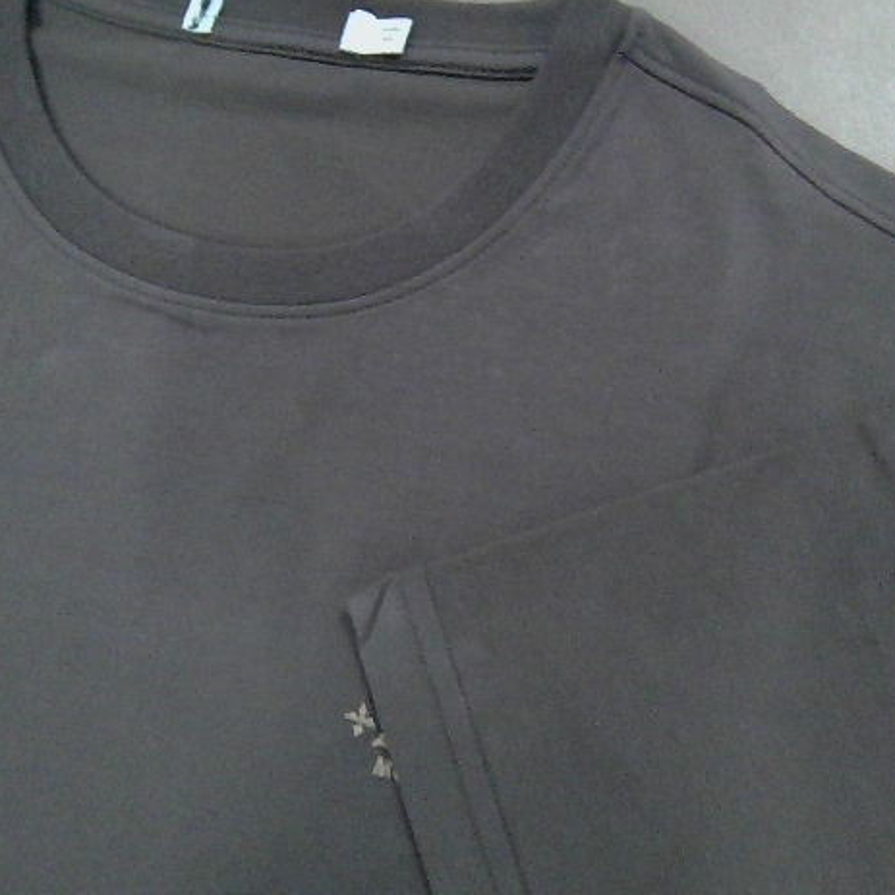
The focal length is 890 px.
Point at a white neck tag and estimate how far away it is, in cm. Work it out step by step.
Pixel: (366, 33)
Endpoints: (343, 29), (404, 39)
Size in the image = √((404 − 343)² + (39 − 29)²) = 62 px
True size ≈ 1.9 cm
Depth = focal length × true size ÷ size in the image = 890 × 1.9 ÷ 62 = 27.3 cm
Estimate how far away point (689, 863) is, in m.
0.211
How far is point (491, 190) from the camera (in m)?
0.249
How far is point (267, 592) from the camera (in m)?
0.235
